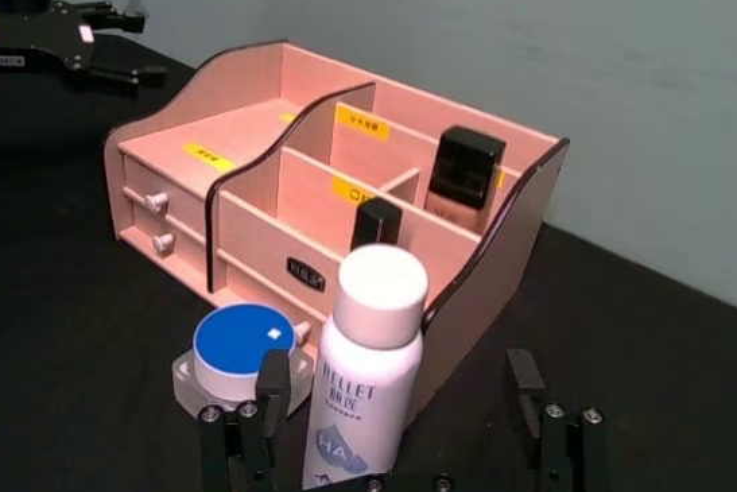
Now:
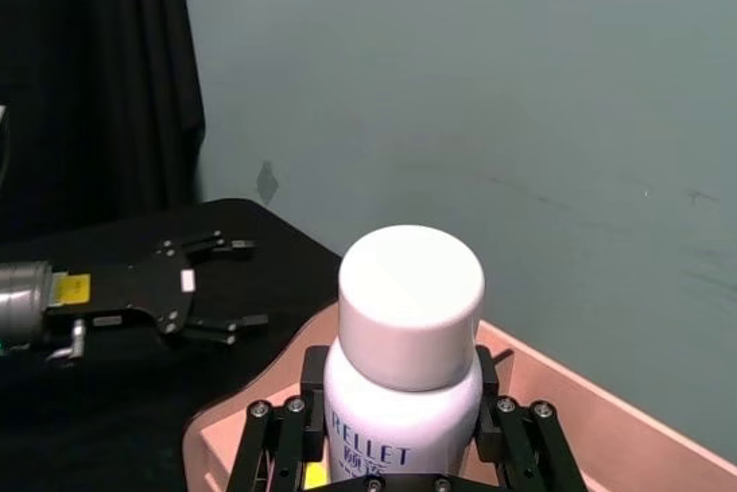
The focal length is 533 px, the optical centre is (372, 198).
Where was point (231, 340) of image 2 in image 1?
[135, 81]
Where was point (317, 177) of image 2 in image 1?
[191, 2]
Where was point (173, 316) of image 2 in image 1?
[77, 58]
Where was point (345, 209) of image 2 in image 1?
[222, 31]
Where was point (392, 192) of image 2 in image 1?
[268, 7]
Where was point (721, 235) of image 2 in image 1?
[529, 6]
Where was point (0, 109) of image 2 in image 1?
out of view
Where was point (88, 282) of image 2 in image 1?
out of view
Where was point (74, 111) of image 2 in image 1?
out of view
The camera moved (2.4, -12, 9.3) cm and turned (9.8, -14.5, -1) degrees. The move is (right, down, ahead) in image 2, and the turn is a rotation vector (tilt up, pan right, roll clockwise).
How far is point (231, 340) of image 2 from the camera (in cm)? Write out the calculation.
Same point in image 1: (135, 81)
Lens distortion: small
Corrected for the turn = (135, 81) rotated by (-9.8, 14.5, 1) degrees = (288, 177)
Parallax in y = 177 - 340 = -163 px
Pixels from centre = 177 - 198 = -21 px
Depth = (focal length × move down - pixels from centre × move ahead) / parallax = (533 × (-12) - (-21) × 9.3) / (-163) = (-6396 - (-195.3)) / (-163) = -6200.7 / (-163) = 38.0 cm
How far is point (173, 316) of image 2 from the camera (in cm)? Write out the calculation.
Same point in image 1: (77, 58)
Lens distortion: small
Corrected for the turn = (77, 58) rotated by (-9.8, 14.5, 1) degrees = (242, 158)
Parallax in y = 158 - 316 = -158 px
Pixels from centre = 158 - 198 = -40 px
Depth = (focal length × move down - pixels from centre × move ahead) / parallax = (533 × (-12) - (-40) × 9.3) / (-158) = (-6396 - (-372)) / (-158) = -6024 / (-158) = 38.1 cm
